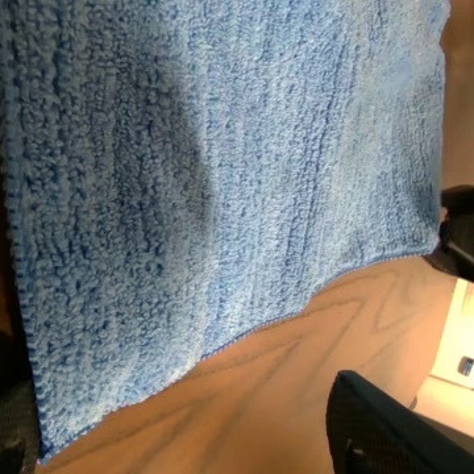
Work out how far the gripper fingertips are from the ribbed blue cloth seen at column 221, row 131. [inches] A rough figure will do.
3 in
